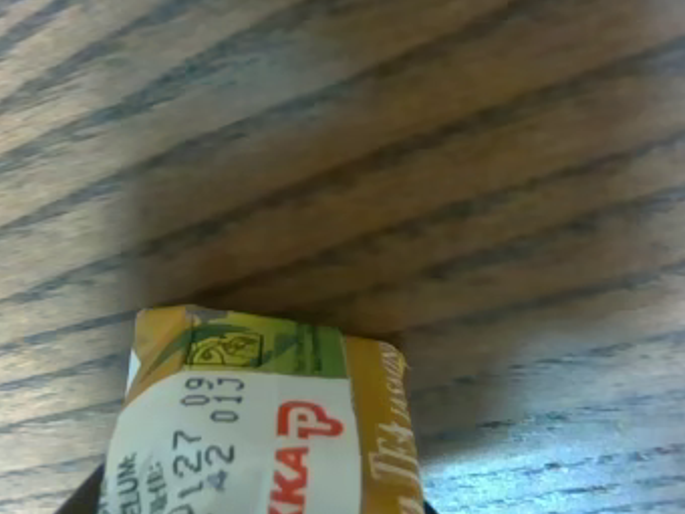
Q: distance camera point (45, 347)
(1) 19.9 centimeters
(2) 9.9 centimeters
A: 2
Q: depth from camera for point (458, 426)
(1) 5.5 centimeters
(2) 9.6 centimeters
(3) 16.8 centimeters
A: 2
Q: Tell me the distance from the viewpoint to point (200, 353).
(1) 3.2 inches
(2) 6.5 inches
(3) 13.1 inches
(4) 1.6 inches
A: 1
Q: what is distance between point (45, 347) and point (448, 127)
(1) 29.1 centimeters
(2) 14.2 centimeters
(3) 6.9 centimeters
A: 3
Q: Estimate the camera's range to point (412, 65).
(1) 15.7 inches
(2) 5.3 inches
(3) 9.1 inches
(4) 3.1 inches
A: 4
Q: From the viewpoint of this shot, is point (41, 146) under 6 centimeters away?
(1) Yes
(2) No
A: 2
